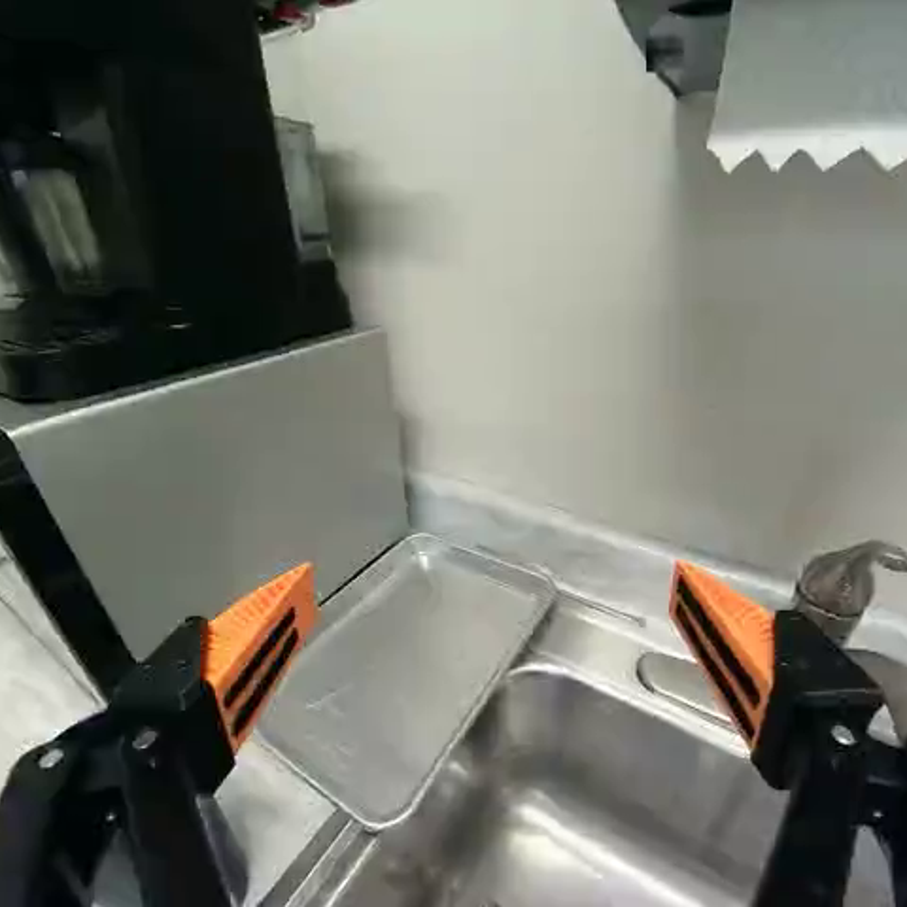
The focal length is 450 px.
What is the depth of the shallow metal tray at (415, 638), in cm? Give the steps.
Physical span ≈ 31.5 cm
Endpoints: (315, 786), (474, 553)
Span in pixels = √((474 − 315)² + (786 − 553)²) = 282 px
Distance from the camera = focal length × physical span ÷ span in pixels = 450 × 31.5 ÷ 282 = 50.3 cm
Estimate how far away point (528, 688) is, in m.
0.491
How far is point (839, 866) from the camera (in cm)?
8.0
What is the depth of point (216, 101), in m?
0.366
